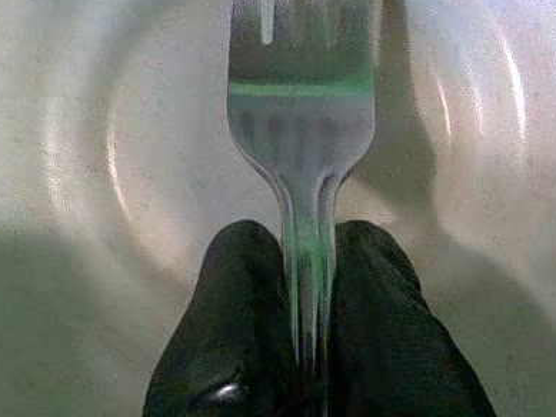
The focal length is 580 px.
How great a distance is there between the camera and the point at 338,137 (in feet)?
0.337

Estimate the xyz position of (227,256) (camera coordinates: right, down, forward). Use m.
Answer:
(-0.007, 0.007, 0.081)

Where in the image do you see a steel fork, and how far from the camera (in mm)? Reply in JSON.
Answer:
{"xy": [300, 83], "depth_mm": 104}

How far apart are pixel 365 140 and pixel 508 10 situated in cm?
4.3

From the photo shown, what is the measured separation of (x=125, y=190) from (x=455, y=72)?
0.073 m

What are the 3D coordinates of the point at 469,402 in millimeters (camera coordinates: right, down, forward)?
(20, 21, 62)

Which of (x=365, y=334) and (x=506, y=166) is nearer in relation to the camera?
(x=365, y=334)

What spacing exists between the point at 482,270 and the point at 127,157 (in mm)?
77

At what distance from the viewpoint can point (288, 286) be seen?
88mm

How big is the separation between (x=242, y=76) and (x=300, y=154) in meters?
0.019

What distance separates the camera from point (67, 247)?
0.373 feet

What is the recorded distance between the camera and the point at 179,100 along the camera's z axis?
11.8cm

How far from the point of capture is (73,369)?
0.365ft

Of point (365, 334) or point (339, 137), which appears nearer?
point (365, 334)

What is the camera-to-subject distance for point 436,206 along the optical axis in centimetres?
12.5

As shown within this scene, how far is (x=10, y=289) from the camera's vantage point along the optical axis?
11.1cm

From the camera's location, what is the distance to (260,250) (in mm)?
83
